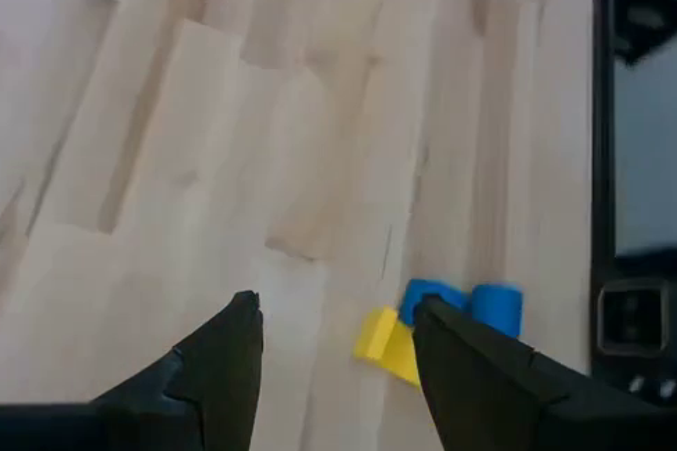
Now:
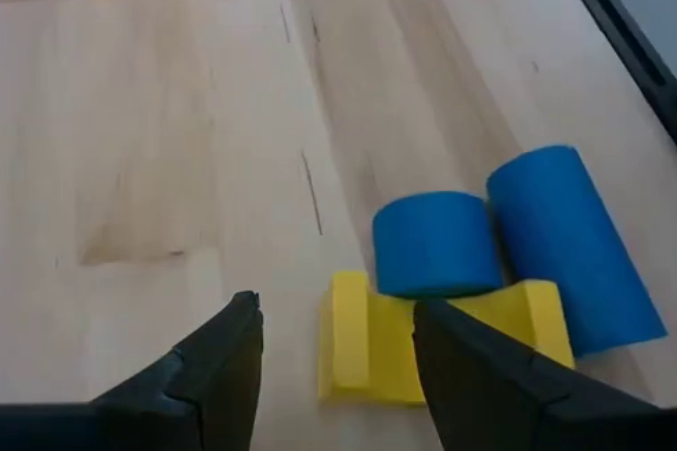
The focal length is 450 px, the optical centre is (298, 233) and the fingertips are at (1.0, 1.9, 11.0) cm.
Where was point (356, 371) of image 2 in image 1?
[376, 351]
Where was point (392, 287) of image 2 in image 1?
[404, 322]
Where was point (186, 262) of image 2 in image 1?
[314, 267]
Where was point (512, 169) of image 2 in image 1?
[486, 292]
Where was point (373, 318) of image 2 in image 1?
[390, 333]
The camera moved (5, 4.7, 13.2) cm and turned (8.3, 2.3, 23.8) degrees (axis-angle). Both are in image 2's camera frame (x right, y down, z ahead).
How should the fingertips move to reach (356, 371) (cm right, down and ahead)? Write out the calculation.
Match in image 1: (376, 351)
Lens distortion: small
Without the rotation = (376, 351) rotated by (-8.3, -2.3, -23.8) degrees = (417, 380)
Parallax in x = 417 - 356 = 61 px
Pixels from centre = 417 - 298 = 119 px
Depth = (focal length * move right - pixels from centre * move ahead) / parallax = (450 * 5 - 119 * 13.2) / 61 = (2250 - 1570.8) / 61 = 679.2 / 61 = 11.1 cm
Right of the camera = (x - centre x) * depth / focal length = (356 - 298) * 11.1 / 450 = 1.4 cm
Down from the camera = (y - centre y) * depth / focal length = (371 - 233) * 11.1 / 450 = 3.4 cm
Offset = (right, down, depth) - fingertips = (1.4, 3.4, 11.1) - (1.0, 1.9, 11.0) = (0.4, 1.5, 0.1) cm
Between the fingers? maybe
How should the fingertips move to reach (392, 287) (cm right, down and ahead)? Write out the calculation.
Match in image 1: (404, 322)
Lens distortion: small
Without the rotation = (404, 322) rotated by (-8.3, -2.3, -23.8) degrees = (430, 340)
Parallax in y = 340 - 287 = 53 px
Pixels from centre = 340 - 233 = 107 px
Depth = (focal length * move down - pixels from centre * move ahead) / parallax = (450 * 4.7 - 107 * 13.2) / 53 = (2115 - 1412.4) / 53 = 702.6 / 53 = 13.3 cm
Right of the camera = (x - centre x) * depth / focal length = (392 - 298) * 13.3 / 450 = 2.8 cm
Down from the camera = (y - centre y) * depth / focal length = (287 - 233) * 13.3 / 450 = 1.6 cm
Offset = (right, down, depth) - fingertips = (2.8, 1.6, 13.3) - (1.0, 1.9, 11.0) = (1.8, -0.3, 2.3) cm
Between the fingers? no
